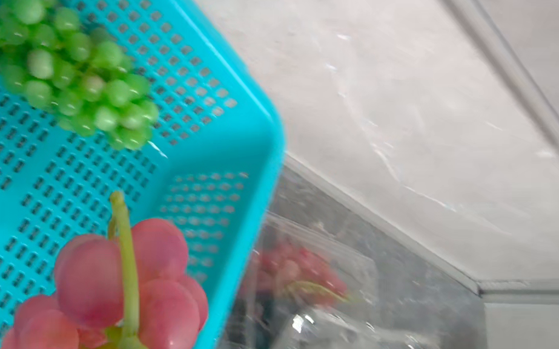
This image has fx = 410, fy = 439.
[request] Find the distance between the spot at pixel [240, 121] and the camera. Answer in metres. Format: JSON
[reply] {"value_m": 0.326}
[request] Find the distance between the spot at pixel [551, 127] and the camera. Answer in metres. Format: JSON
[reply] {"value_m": 0.457}
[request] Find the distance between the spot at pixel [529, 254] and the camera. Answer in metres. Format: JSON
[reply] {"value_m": 0.739}
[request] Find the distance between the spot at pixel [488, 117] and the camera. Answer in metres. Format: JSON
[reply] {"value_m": 0.450}
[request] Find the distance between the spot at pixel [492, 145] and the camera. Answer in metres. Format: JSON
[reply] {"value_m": 0.489}
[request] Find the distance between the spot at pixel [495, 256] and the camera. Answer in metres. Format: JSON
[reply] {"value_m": 0.764}
